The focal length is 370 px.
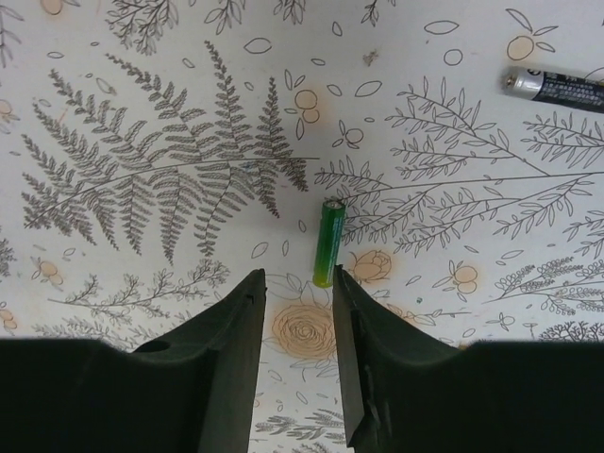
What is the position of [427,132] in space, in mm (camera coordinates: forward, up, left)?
(147, 39, -50)

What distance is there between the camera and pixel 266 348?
8.59 inches

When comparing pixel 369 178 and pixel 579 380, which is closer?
pixel 579 380

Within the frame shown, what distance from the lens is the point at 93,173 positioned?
177 mm

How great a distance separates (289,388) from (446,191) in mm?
155

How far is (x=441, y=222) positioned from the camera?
0.165 m

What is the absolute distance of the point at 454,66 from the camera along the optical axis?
5.30 inches

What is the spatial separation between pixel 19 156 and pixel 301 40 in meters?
0.147

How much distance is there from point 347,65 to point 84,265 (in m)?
0.175

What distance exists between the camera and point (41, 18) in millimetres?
146

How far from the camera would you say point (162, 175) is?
172 mm

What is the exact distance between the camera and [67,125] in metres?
0.167

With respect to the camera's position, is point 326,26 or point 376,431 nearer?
point 376,431

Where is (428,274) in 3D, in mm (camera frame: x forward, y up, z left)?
(178, -21, -61)

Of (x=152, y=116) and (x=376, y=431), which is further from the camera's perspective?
(x=152, y=116)

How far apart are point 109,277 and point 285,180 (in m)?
0.121

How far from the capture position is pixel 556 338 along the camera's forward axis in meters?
0.186

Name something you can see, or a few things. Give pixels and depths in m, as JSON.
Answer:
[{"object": "green battery", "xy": [329, 243], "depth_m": 0.169}]
